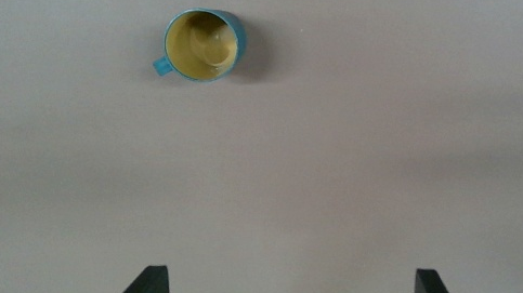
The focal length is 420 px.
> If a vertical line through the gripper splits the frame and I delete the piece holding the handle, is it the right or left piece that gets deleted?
left
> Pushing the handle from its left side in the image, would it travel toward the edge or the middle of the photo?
the middle
